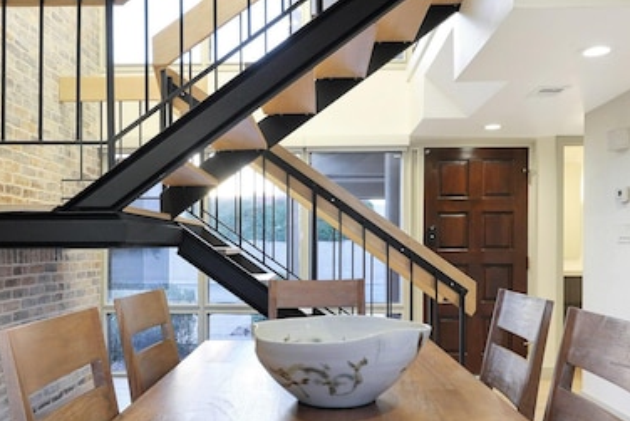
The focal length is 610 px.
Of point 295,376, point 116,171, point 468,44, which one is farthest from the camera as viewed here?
point 468,44

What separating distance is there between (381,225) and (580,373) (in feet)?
7.77

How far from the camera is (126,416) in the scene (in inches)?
48.8

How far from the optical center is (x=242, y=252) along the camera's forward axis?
13.4 feet

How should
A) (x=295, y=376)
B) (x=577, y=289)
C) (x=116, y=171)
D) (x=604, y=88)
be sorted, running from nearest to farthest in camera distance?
(x=295, y=376)
(x=116, y=171)
(x=604, y=88)
(x=577, y=289)

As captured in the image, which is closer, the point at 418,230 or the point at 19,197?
the point at 19,197

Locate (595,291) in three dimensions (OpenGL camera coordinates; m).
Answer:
(1.81, -0.52, -3.90)

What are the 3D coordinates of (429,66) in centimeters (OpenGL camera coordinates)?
(79, 99, -417)

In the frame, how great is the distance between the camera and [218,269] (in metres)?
3.31

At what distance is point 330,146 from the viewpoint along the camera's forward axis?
526cm

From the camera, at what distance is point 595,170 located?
3950mm

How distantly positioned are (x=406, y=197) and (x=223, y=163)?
7.12 ft

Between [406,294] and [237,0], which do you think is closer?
[237,0]

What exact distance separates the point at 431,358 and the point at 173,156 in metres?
1.20

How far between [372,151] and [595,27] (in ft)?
9.63

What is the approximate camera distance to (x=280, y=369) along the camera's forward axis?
3.99 feet

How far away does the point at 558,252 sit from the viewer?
517cm

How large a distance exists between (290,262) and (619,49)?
324cm

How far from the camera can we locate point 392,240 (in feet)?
12.7

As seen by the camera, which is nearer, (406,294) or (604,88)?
(604,88)

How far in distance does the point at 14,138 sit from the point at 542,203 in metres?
4.09

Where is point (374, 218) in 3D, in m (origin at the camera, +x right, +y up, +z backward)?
(0.38, -0.05, -3.87)

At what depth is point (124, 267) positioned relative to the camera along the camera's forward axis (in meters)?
5.49
